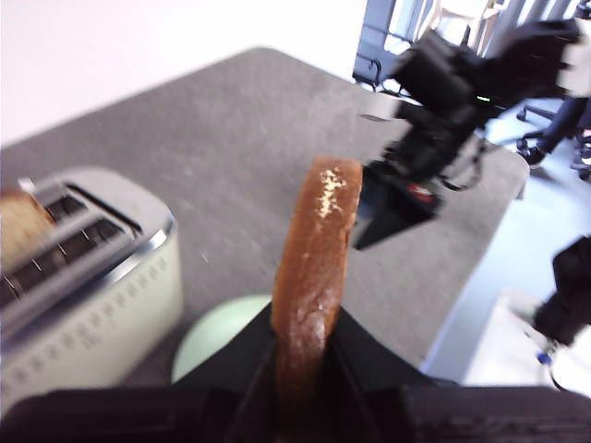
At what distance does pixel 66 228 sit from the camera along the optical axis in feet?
1.310

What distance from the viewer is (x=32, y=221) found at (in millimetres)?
384

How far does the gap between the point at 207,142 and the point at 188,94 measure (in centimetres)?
19.9

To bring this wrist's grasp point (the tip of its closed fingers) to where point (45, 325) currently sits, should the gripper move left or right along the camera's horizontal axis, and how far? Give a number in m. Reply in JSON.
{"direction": "left", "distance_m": 0.199}

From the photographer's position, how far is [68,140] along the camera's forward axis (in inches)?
30.73

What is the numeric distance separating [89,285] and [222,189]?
1.306ft

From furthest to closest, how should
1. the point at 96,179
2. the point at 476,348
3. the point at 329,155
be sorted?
the point at 329,155 → the point at 476,348 → the point at 96,179

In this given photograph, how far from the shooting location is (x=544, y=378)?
548 mm

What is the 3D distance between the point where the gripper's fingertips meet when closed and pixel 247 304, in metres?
0.433

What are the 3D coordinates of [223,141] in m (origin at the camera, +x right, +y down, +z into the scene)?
(-0.157, -0.161, 0.838)

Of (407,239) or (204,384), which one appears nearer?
(204,384)

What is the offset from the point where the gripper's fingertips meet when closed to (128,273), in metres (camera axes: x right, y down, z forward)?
(-0.155, 0.019, 0.244)

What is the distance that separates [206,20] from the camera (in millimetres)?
1012

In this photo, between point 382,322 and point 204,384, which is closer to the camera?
point 204,384

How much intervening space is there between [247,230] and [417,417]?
2.065 ft

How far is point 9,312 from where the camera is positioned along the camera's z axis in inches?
12.91

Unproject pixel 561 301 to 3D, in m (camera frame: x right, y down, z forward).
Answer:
(0.337, 0.103, 0.548)

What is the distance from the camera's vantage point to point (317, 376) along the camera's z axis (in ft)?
0.319

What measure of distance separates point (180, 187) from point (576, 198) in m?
2.188

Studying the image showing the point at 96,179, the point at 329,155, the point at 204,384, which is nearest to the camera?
the point at 204,384

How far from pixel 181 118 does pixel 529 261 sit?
1.587 metres

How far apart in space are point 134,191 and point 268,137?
0.463 meters

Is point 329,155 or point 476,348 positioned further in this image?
point 329,155

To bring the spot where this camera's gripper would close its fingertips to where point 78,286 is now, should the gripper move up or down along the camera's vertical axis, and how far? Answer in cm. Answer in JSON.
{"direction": "down", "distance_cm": 2.7}

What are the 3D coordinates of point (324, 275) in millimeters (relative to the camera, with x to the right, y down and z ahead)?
(5, 12, 97)

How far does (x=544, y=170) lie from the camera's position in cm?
234.1

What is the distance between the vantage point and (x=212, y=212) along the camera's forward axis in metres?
0.691
